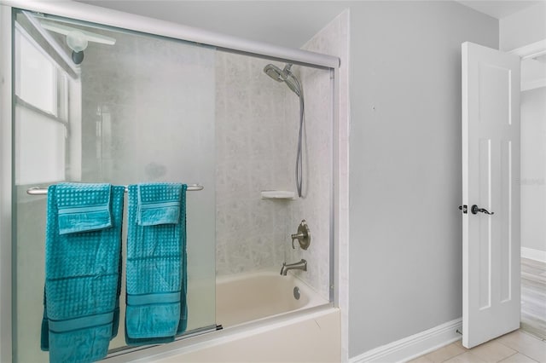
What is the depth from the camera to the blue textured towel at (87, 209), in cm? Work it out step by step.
Edge pixels: (57, 209), (110, 209)
Real span across the view ≈ 20.8 cm
Apparent span = 110 - 57 = 53 px
Focal length ≈ 280 px
Distance = focal length * real span / apparent span = 280 * 20.8 / 53 = 109.9 cm
